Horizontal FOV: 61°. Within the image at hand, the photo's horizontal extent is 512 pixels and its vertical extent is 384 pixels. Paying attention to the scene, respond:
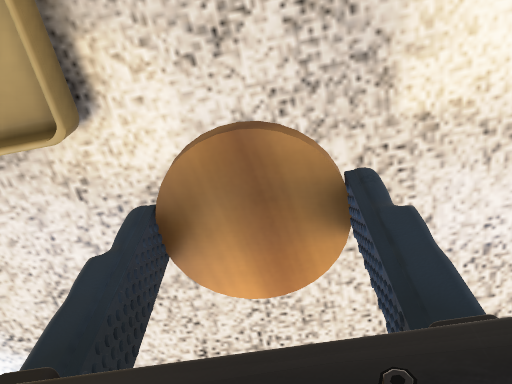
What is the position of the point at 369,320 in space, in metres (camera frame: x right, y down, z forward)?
(0.092, 0.104, 0.348)

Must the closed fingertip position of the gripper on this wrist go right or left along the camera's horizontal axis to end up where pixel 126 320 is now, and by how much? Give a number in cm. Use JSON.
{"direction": "left", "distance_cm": 3.3}

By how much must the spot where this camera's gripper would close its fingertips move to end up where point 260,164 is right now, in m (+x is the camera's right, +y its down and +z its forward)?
(0.002, -0.016, -0.017)

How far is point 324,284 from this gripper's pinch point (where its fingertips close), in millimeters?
198

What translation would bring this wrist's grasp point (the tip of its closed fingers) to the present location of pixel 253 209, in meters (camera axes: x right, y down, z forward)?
(0.000, -0.001, -0.009)

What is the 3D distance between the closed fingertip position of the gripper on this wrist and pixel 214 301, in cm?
20.7

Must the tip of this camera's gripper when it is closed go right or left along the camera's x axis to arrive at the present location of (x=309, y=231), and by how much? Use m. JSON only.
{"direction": "right", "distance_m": 0.019}

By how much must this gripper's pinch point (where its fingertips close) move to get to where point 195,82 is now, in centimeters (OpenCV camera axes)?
(-3.6, -7.4, 11.2)

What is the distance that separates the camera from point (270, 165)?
0.446ft

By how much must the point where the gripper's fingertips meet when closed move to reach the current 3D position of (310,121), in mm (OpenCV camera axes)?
(35, -52, 122)

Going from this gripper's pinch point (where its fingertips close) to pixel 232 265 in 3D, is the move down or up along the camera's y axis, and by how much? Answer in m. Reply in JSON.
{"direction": "down", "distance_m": 0.019}

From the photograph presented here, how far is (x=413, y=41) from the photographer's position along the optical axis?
25.2 cm

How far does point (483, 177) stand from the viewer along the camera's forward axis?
29.0cm

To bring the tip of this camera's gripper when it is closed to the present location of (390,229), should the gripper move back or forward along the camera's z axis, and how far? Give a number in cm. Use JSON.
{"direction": "back", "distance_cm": 4.5}

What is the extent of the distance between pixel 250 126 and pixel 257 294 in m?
0.06

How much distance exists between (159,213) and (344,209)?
62 mm

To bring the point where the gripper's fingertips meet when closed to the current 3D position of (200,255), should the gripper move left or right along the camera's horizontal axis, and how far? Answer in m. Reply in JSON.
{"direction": "left", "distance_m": 0.019}

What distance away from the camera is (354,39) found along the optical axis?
252 mm

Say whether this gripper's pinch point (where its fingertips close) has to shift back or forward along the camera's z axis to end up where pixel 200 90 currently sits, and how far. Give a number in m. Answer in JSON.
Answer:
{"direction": "forward", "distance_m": 0.114}

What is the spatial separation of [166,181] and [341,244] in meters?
0.06
